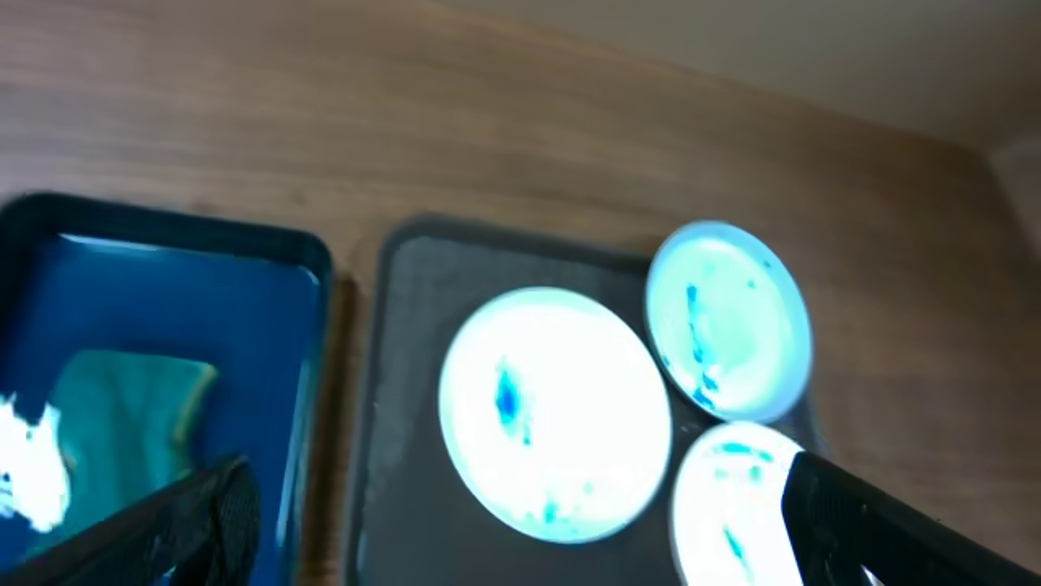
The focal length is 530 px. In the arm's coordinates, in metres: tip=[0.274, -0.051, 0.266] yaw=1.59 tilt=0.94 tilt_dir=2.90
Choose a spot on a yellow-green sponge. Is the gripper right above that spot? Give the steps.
Yellow-green sponge: pixel (129, 406)
Where the gripper would land: (368, 523)
Error right in the picture ≈ -0.138 m
Error up in the picture ≈ 0.055 m
Picture right, in the arm's axes = (cos(yaw), sin(yaw)) = (cos(1.59), sin(1.59)) = (-0.019, 1.000)
Picture up, in the arm's axes = (-sin(yaw), cos(yaw)) = (-1.000, -0.019)
Move = error right × picture right + error up × picture up = -0.138 × (-0.019, 1.000) + 0.055 × (-1.000, -0.019) = (-0.052, -0.139) m
Target = tip + move = (0.274, -0.051) + (-0.052, -0.139) = (0.222, -0.190) m
Distance to move = √((-0.052)² + (-0.139)²) = 0.148 m
Lined up (within 0.02 m)? 0.148 ≥ 0.02, so no
